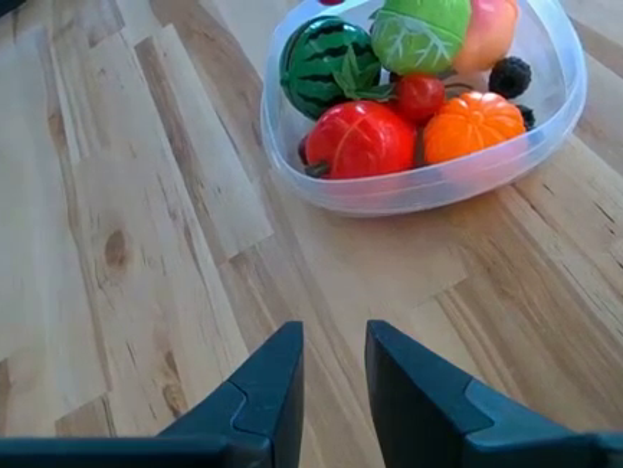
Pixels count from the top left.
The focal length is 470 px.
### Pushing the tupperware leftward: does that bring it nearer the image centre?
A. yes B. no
A. yes

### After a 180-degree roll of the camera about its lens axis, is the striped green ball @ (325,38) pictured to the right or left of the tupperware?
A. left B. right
B. right

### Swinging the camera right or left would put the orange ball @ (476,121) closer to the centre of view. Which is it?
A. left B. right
B. right

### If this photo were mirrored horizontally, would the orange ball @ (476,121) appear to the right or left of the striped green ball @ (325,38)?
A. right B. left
B. left

